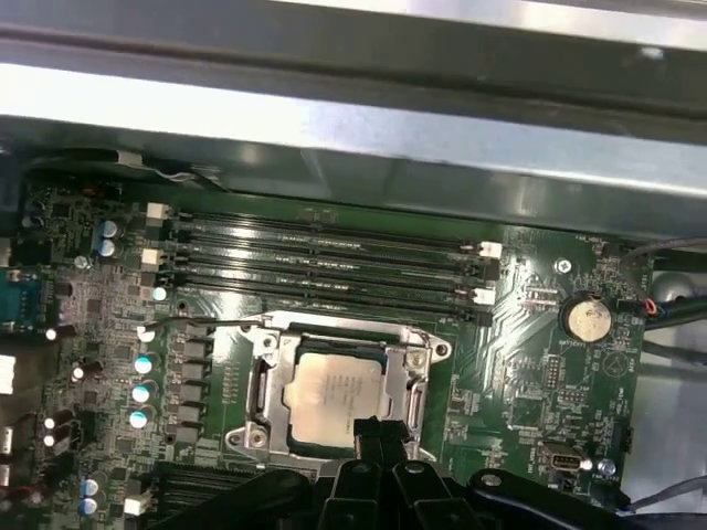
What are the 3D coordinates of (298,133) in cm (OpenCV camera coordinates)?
(-0.7, -1.9, 6.0)

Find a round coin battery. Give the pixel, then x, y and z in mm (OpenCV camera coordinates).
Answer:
(588, 319), at (111, 23, 205)

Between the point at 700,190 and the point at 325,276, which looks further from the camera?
the point at 325,276

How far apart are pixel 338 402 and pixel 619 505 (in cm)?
13.7

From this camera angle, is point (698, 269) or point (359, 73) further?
point (698, 269)

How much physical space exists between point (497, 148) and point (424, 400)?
0.553ft

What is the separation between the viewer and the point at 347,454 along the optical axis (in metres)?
0.209

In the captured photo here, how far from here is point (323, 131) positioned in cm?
6.0

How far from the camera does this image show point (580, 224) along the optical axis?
7.12 inches

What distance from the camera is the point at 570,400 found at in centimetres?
21.3

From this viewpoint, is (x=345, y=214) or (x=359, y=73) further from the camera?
(x=345, y=214)

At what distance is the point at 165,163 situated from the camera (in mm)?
178

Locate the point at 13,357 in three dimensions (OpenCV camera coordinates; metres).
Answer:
(-0.145, 0.037, 0.185)

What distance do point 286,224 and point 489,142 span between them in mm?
158

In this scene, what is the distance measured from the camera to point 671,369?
22.7cm

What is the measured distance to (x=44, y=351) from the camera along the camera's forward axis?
0.204 m

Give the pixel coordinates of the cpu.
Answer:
(337, 392)

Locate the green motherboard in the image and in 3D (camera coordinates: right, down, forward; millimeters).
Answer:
(531, 375), at (87, 52, 213)

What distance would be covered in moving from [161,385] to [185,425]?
23mm

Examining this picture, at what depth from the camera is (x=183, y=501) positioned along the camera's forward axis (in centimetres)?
21.3
